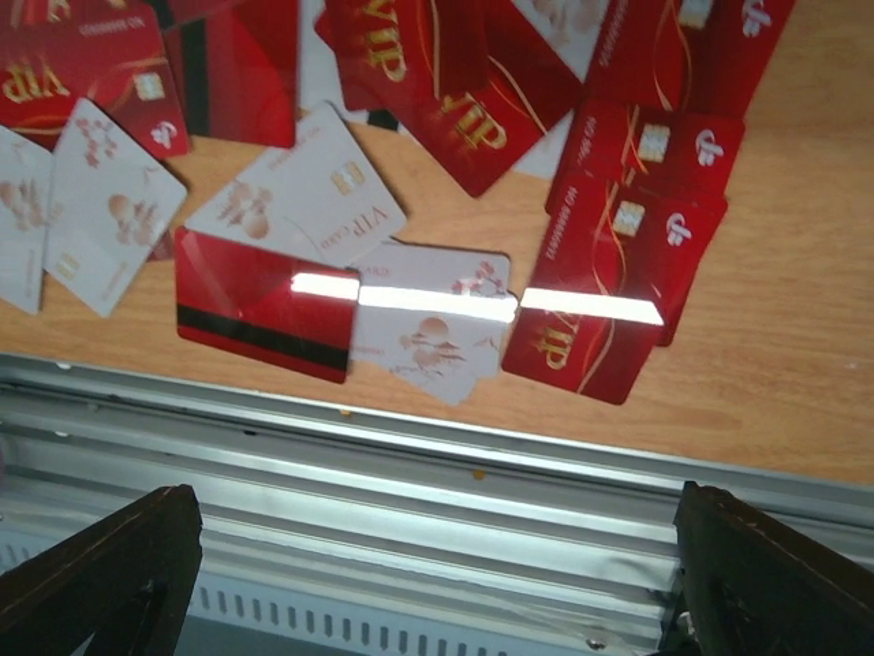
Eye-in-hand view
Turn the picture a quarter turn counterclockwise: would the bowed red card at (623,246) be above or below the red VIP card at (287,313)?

Above

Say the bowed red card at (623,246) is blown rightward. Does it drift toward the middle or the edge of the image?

The edge

